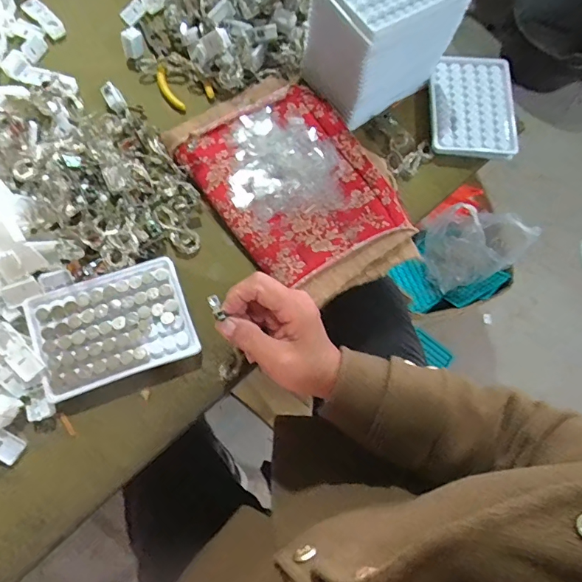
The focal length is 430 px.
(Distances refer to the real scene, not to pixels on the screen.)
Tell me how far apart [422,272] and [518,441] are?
0.603 metres

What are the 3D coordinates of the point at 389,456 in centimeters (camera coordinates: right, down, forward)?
(8.9, 15.0, 38.8)

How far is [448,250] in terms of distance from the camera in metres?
0.843

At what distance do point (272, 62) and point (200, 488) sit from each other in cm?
54.1

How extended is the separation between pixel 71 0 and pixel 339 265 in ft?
1.411

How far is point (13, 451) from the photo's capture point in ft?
1.144

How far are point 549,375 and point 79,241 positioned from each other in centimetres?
125.1

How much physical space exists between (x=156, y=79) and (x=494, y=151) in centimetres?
37.8

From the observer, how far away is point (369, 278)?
42.5 centimetres

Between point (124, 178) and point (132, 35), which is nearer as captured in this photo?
point (124, 178)

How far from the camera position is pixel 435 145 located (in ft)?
1.540

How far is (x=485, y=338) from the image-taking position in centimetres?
119.9

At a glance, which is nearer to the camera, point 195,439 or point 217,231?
point 217,231

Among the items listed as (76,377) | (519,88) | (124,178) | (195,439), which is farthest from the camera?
(519,88)

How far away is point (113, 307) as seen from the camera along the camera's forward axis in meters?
0.379

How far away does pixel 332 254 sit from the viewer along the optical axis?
413 mm

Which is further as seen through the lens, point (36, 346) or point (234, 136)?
point (234, 136)

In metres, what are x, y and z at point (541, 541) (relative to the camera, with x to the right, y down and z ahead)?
(0.099, 0.099, 0.169)

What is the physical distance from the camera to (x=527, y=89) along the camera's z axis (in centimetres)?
134.1

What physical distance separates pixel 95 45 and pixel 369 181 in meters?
0.345

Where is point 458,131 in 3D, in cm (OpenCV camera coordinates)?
(18.4, -17.5, 47.0)

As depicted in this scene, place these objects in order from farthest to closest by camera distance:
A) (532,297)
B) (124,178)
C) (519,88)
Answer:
1. (519,88)
2. (532,297)
3. (124,178)

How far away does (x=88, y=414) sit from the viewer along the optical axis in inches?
14.27
